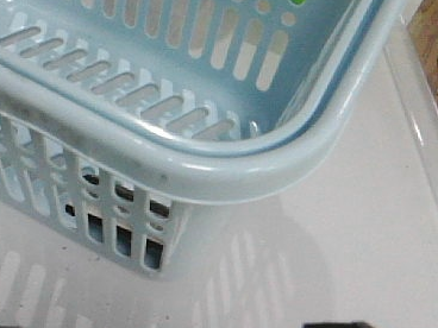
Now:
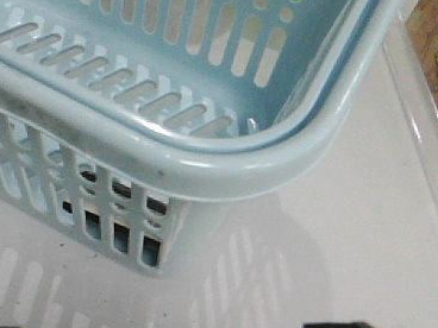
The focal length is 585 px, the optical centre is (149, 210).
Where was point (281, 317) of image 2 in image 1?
[283, 320]
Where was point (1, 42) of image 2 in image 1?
[4, 46]
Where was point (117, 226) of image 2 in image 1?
[119, 229]
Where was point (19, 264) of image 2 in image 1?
[22, 267]
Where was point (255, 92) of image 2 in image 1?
[257, 95]
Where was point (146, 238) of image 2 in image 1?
[149, 241]
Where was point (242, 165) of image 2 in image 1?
[244, 168]
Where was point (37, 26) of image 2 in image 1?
[40, 30]
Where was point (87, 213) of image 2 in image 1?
[90, 216]
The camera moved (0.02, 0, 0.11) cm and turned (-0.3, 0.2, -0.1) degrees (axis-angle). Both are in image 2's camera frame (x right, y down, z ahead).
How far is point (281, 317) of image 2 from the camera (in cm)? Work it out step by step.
Match in image 1: (283, 320)
Lens distortion: small
With the camera's turn undone = (283, 320) rotated by (0.3, -0.2, 0.1) degrees = (281, 317)
Shift in x = 281 - 281 = 0 px, too small to triangulate
Depth by eye ≈ 37.5 cm
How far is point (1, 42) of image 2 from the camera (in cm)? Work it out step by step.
Match in image 1: (4, 46)
Lens distortion: small
With the camera's turn undone = (4, 46) rotated by (0.3, -0.2, 0.1) degrees = (2, 42)
Shift in x = 2 - 1 = 1 px, too small to triangulate
Depth by eye ≈ 45.5 cm
